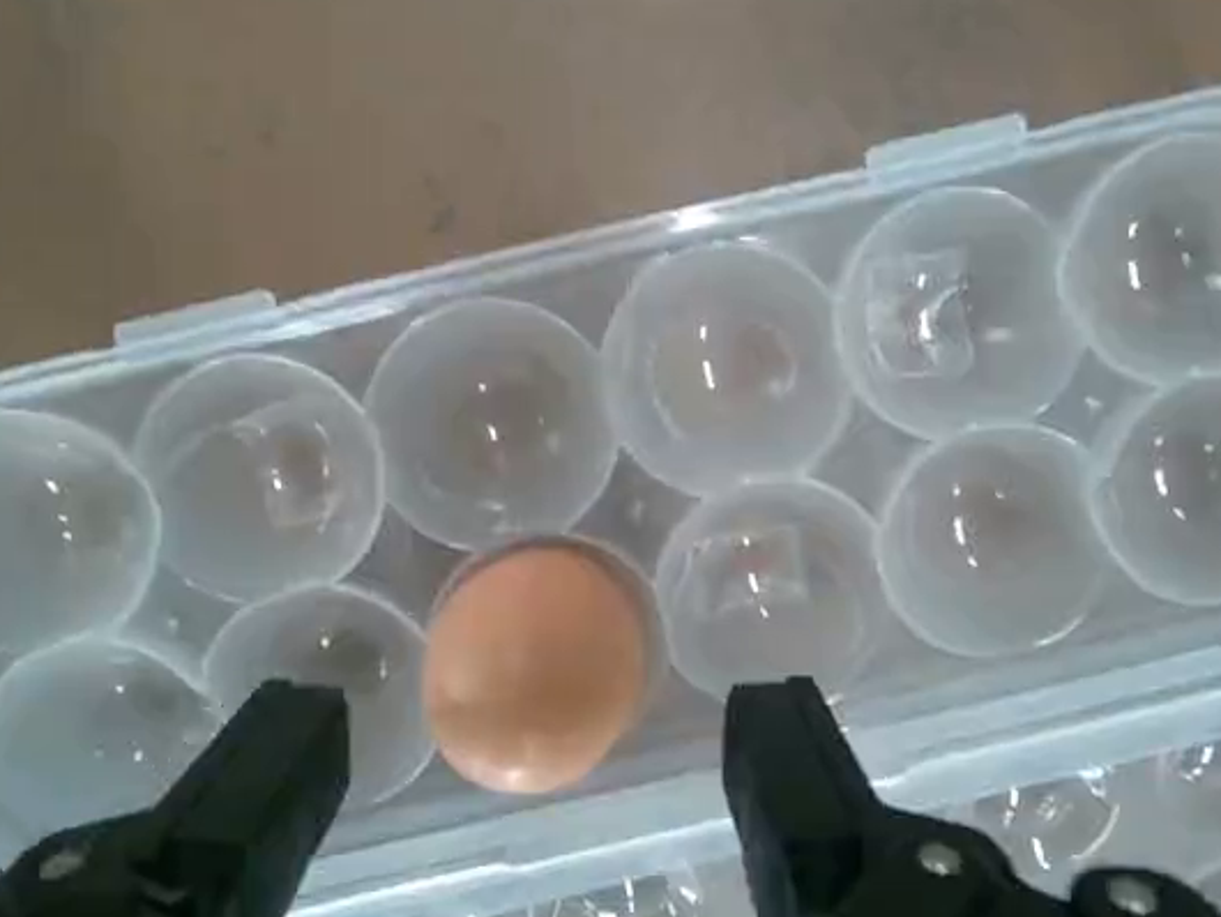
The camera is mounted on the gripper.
[INFO] distance camera to the egg: 16.7 centimetres
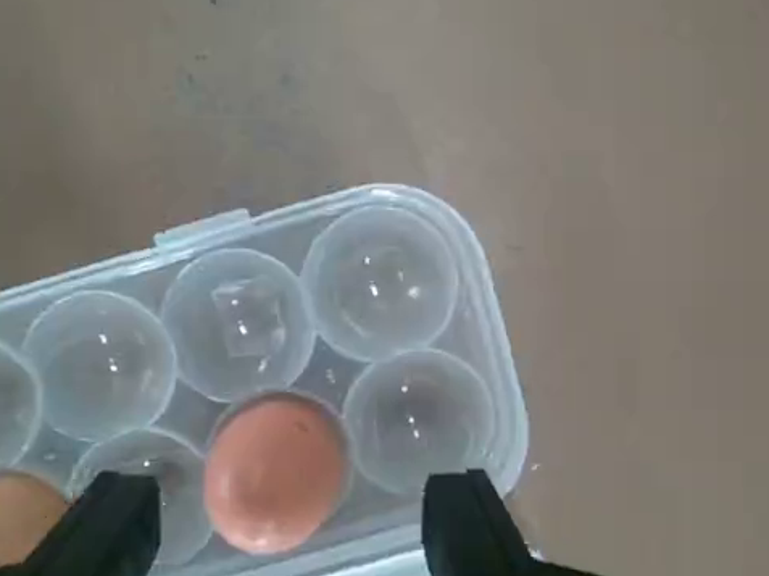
[INFO] distance camera to the egg seen at (x=274, y=463): 18.9 centimetres
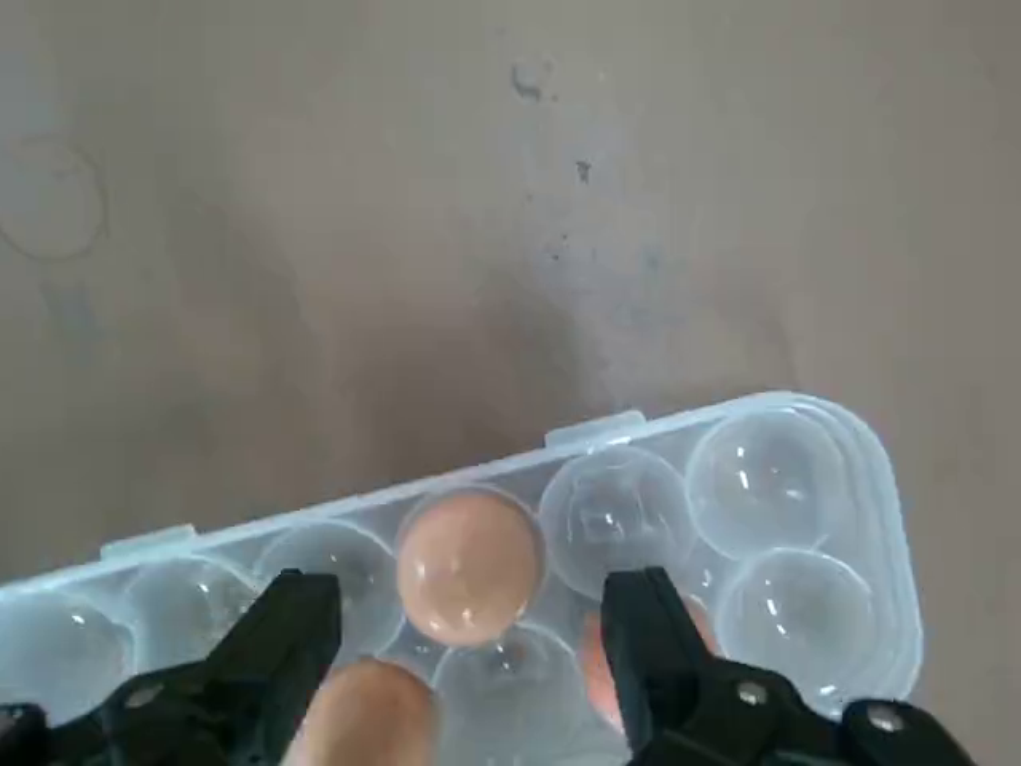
[INFO] distance camera to the egg seen at (x=469, y=554): 17.6 centimetres
